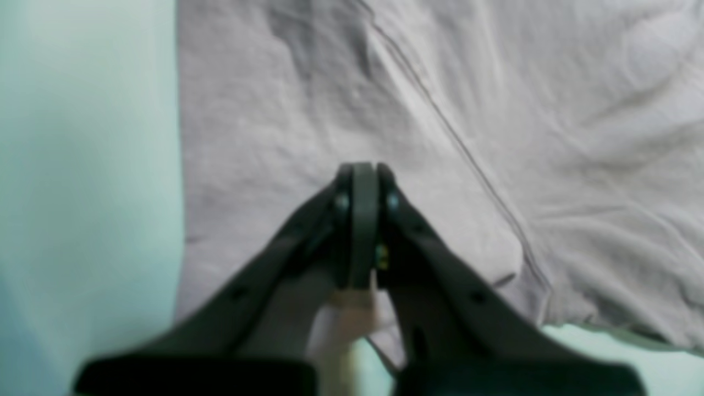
(1) Depth order question: does the spot at (228,209) come after the spot at (560,298) going away from the camera? Write 1 for yes and 0 for no.
Solution: 0
(2) Farther one, the spot at (413,324) or the spot at (271,311)?
Solution: The spot at (413,324).
(3) How far away from the viewer does the spot at (104,172) sit?
Solution: 10.4 cm.
(4) Estimate depth: the spot at (87,77).
Solution: 10.1 cm.
(5) If I'm looking through this camera, how far away is the spot at (557,16)?
Solution: 15.4 cm.
